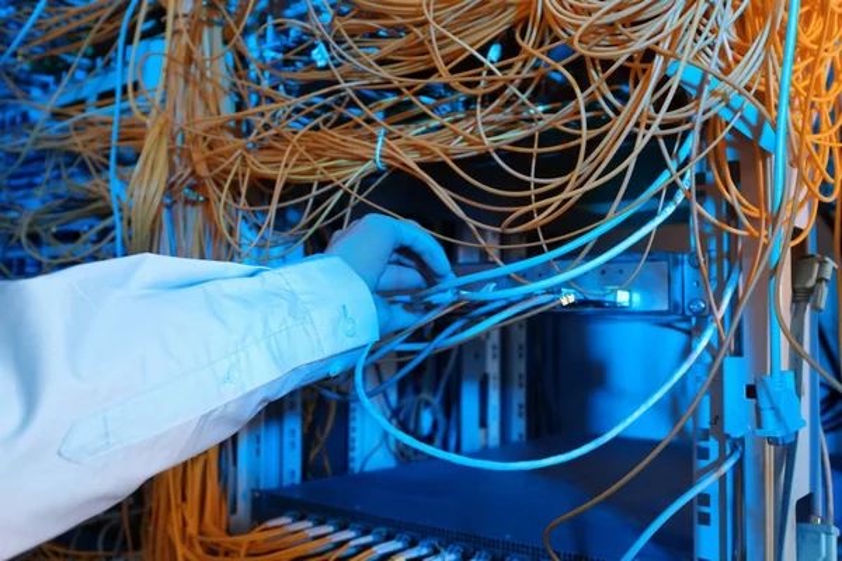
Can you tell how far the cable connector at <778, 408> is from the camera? 3.0 ft
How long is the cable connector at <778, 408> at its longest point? 0.2 ft
